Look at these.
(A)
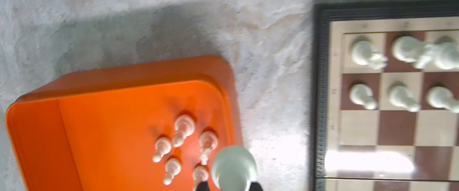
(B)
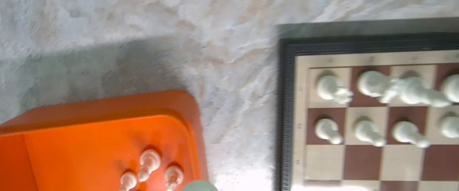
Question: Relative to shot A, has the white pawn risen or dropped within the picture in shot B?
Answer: Dropped

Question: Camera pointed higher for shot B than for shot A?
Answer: Yes

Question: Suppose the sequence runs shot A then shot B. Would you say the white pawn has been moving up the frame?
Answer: No

